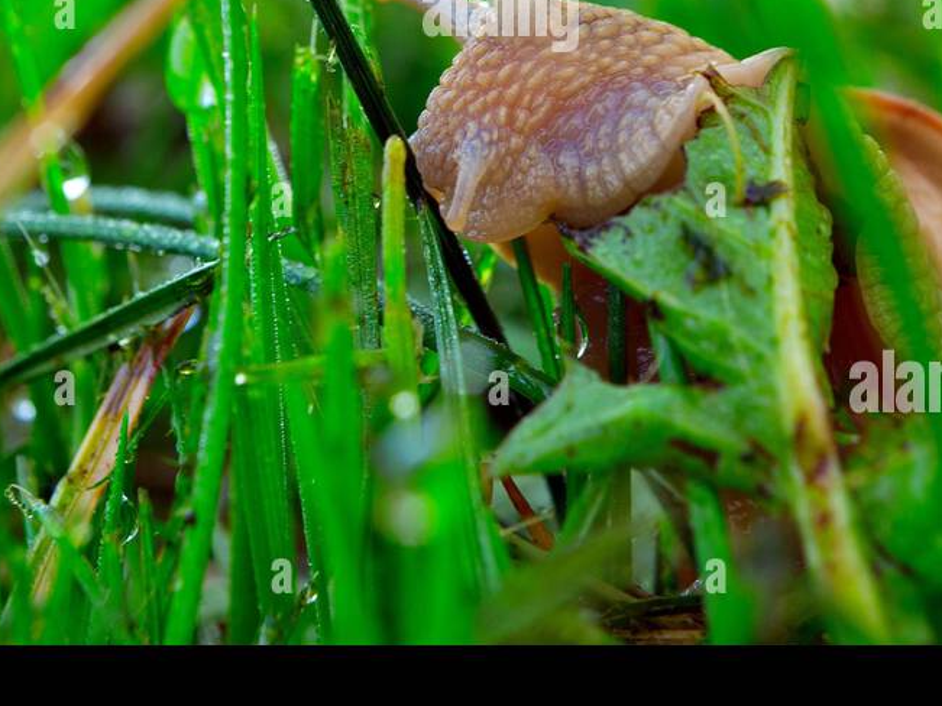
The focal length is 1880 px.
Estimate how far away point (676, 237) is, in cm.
15.6
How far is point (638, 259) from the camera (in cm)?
15.6
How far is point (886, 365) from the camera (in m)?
0.16
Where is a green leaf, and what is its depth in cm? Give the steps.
Location: (721, 248)
Edge pixels: (714, 376), (732, 90)
Size in pixels = √((732 − 714)² + (376 − 90)²) = 287 px
Physical size ≈ 2.3 cm
Distance = focal length × physical size / size in pixels = 1880 × 2.3 / 287 = 15.1 cm
